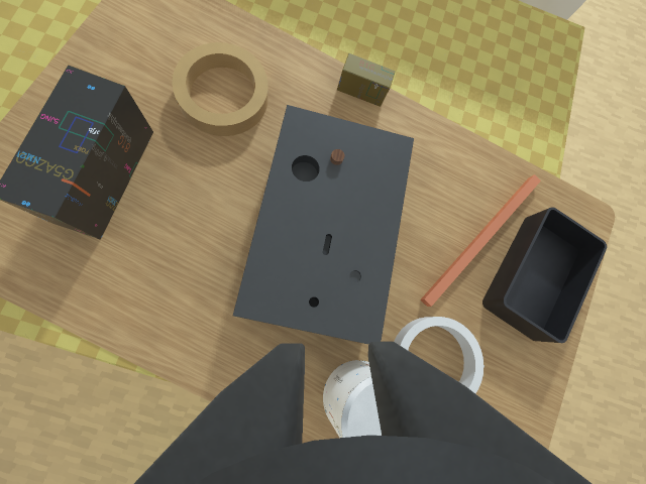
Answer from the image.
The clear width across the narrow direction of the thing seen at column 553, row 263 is 7.5 centimeters.
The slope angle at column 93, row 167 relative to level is 90°.
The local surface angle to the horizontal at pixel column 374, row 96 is 90°.
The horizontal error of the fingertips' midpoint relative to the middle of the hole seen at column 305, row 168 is 15.5 centimeters.
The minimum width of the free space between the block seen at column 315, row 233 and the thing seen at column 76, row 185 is 14.3 centimeters.
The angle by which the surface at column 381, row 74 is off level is 0°.
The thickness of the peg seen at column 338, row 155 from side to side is 1.3 centimeters.
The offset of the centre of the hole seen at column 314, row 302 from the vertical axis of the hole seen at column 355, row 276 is 4.6 centimeters.
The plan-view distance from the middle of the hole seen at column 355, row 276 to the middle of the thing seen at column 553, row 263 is 23.4 centimeters.
